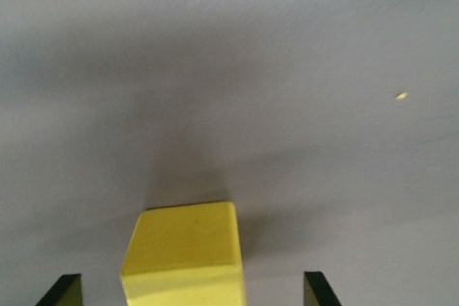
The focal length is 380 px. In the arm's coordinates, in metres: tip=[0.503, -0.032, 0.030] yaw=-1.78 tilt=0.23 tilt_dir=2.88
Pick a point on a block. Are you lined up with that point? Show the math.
Block: at (188, 278)
Going straight down, the gripper lands at: (193, 280)
Offset right in the image ≈ -0.001 m
Offset up in the image ≈ 0.007 m
Image right, in the arm's axes = (cos(yaw), sin(yaw)) = (cos(-1.78), sin(-1.78)) = (-0.208, -0.978)
Image up, in the arm's axes = (-sin(yaw), cos(yaw)) = (0.978, -0.208)
Move = offset right × image right + offset up × image up = -0.001 × (-0.208, -0.978) + 0.007 × (0.978, -0.208) = (0.007, 0.000) m
Goal = tip + move = (0.503, -0.032) + (0.007, 0.000) = (0.510, -0.032) m
Distance to move = √(0.007² + 0.000²) = 0.007 m
Lined up (within 0.02 m)? 0.007 < 0.02, so yes
